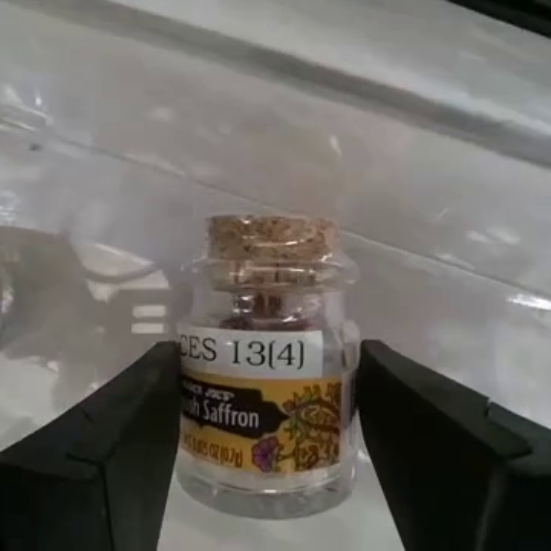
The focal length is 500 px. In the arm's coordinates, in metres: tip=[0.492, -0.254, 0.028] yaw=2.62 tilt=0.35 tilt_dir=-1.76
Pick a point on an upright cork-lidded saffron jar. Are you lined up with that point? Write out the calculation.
Upright cork-lidded saffron jar: pixel (262, 389)
Where the gripper would land: (274, 361)
Error right in the picture ≈ -0.002 m
Error up in the picture ≈ -0.002 m
Picture right, in the arm's axes = (cos(yaw), sin(yaw)) = (cos(2.62), sin(2.62)) = (-0.867, 0.498)
Picture up, in the arm's axes = (-sin(yaw), cos(yaw)) = (-0.498, -0.867)
Move = error right × picture right + error up × picture up = -0.002 × (-0.867, 0.498) + (-0.002) × (-0.498, -0.867) = (0.003, 0.001) m
Goal = tip + move = (0.492, -0.254) + (0.003, 0.001) = (0.495, -0.253) m
Length of the move = √(0.003² + 0.001²) = 0.003 m
Lined up (within 0.02 m)? 0.003 < 0.02, so yes
